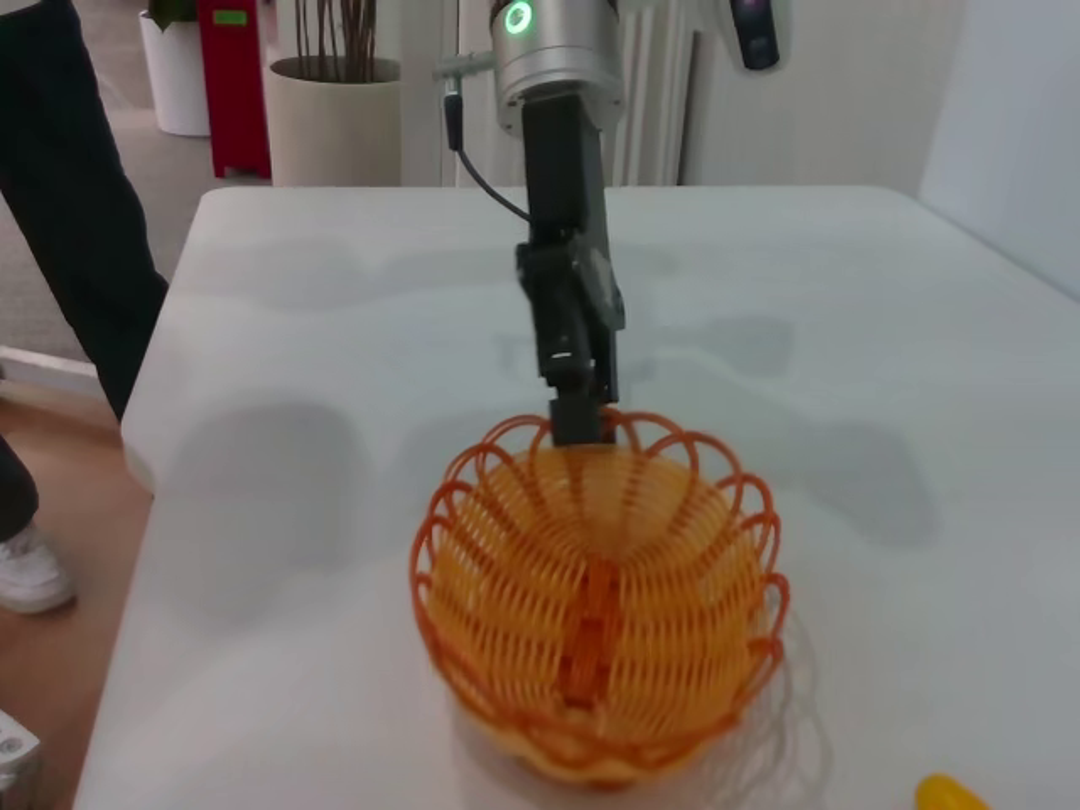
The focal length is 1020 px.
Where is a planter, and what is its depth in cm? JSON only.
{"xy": [334, 134], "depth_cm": 228.8}
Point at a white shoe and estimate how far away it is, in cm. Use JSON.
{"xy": [36, 586], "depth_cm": 149.3}
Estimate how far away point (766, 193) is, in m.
0.876
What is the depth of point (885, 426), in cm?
52.1
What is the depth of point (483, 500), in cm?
39.3
